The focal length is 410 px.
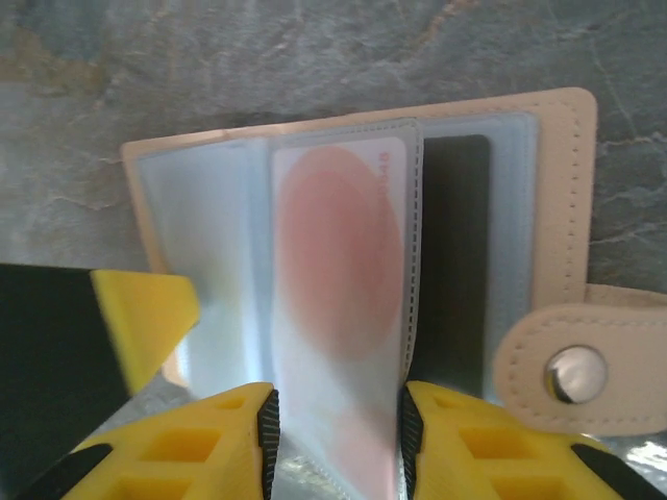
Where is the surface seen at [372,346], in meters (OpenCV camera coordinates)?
(0.009, 0.025, 0.103)

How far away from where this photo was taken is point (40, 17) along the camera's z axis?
0.649 feet

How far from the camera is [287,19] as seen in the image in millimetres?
121

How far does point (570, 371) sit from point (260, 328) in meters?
0.09

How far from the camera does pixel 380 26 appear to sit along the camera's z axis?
105 mm

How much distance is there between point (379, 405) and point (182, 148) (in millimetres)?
111

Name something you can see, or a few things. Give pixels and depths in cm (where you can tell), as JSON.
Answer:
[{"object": "clear sleeve", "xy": [339, 281]}, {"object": "black card", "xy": [455, 260], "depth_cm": 9.7}]

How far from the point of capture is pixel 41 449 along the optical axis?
0.09 m

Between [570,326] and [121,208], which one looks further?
[121,208]

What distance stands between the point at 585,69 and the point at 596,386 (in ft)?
0.21

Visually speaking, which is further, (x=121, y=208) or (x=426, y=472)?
(x=121, y=208)

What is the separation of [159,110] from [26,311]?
0.10 metres

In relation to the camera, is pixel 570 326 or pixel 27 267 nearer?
pixel 570 326

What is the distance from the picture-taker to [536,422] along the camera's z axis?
66 millimetres

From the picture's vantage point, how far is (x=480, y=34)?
0.09 metres

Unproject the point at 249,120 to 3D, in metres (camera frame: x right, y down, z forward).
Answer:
(-0.029, -0.042, 0.135)

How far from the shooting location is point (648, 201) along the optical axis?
0.265ft

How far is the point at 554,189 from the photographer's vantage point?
0.08m
